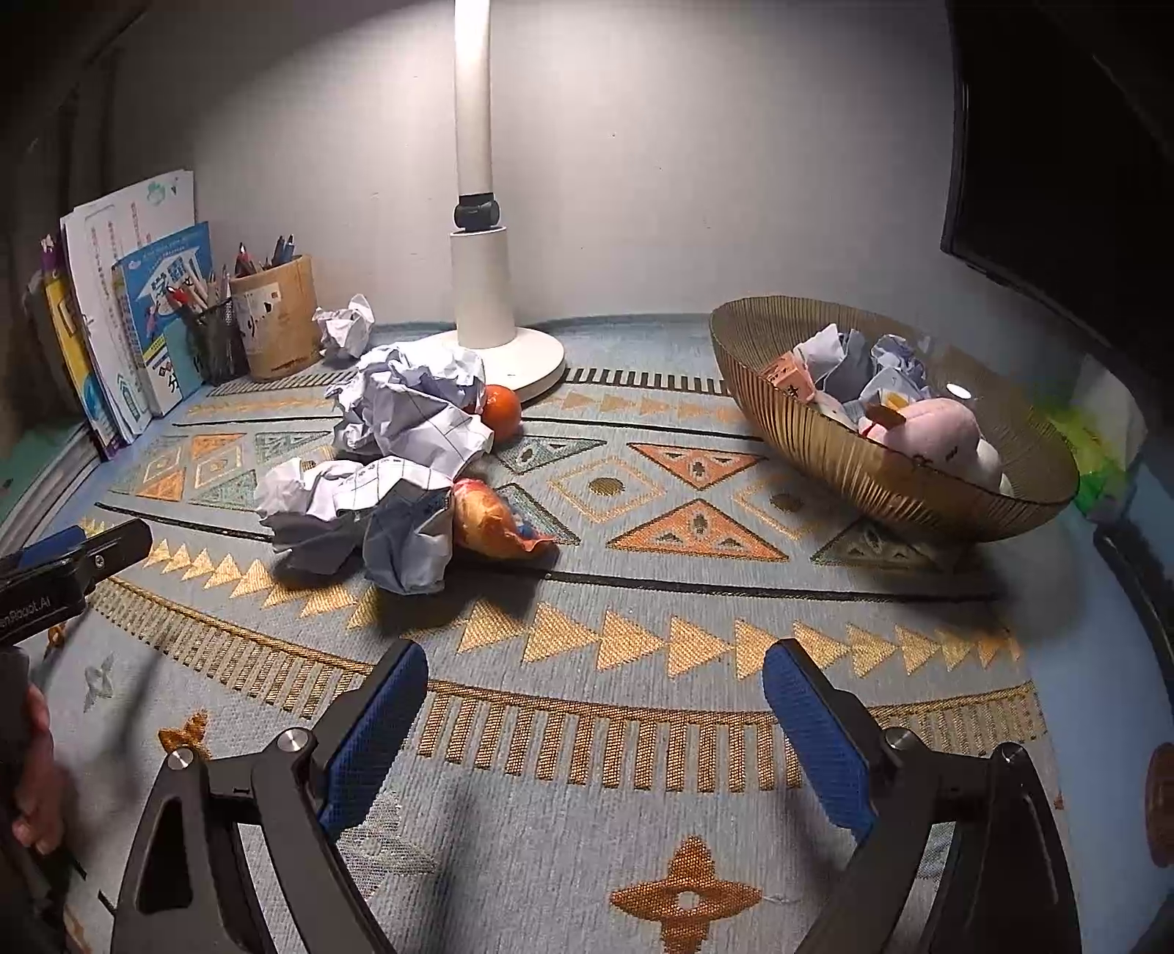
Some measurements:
Input: Would sliding the orange snack packet at (492, 522) leftward in the image start closing the horizontal gap to the pink plush?
Output: no
Input: In a left-right mirrored copy of this photo, which side shows the pink plush, left or right?
Output: left
